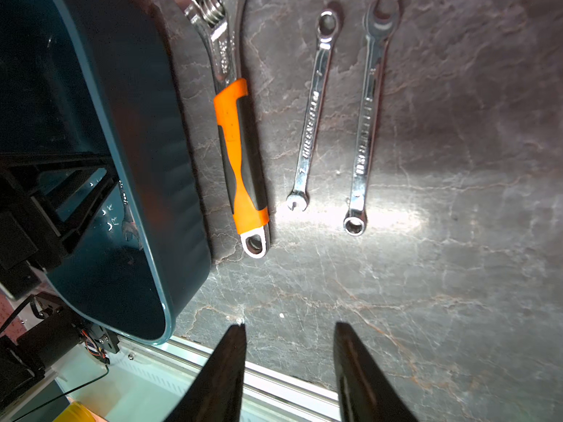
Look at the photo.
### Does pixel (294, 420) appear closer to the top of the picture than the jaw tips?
No.

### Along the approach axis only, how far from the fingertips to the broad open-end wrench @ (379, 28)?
About 7.9 centimeters.

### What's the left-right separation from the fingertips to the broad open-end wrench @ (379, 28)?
For the broad open-end wrench @ (379, 28): 4.4 centimeters right.

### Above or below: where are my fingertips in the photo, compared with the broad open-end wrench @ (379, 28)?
The fingertips appear below the broad open-end wrench @ (379, 28) in the photo.

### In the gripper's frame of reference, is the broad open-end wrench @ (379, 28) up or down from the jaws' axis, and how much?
The gripper's vertical error to the broad open-end wrench @ (379, 28), expressed in its own frame, is 10.5 centimeters up.

